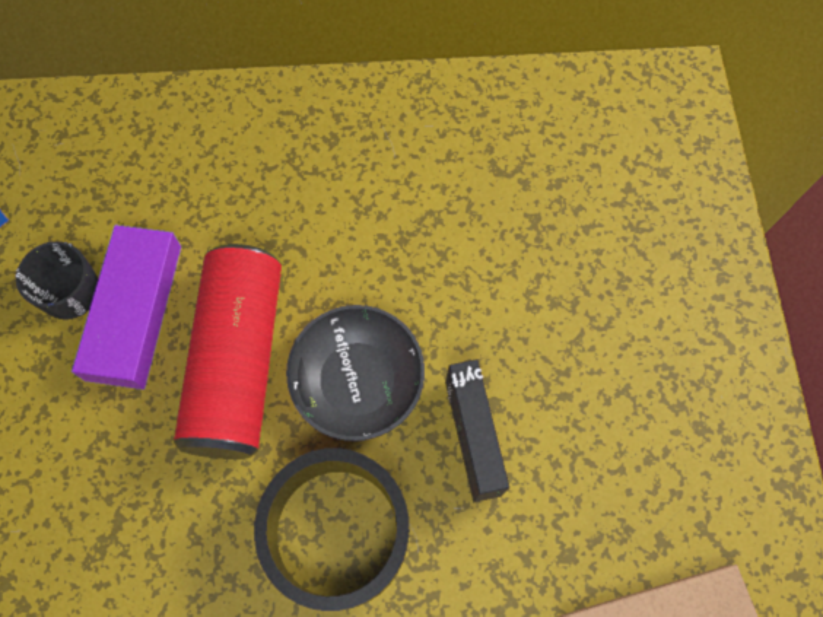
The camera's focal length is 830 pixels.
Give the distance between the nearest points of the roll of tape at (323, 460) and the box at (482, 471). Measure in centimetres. ~4.4 cm
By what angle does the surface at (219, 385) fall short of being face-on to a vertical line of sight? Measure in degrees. ~6°
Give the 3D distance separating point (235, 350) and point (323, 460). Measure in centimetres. ~8.8 cm
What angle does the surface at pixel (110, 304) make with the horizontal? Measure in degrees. ~0°
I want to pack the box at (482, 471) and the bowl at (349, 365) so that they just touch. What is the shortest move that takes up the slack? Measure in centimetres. ~1.4 cm
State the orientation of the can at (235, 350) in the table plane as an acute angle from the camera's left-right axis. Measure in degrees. ~87°
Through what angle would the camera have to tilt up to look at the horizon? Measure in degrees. ~71°
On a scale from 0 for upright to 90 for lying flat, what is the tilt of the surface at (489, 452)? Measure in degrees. ~90°
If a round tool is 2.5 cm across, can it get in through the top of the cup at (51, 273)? yes
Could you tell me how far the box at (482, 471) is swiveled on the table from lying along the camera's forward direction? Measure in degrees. ~15°
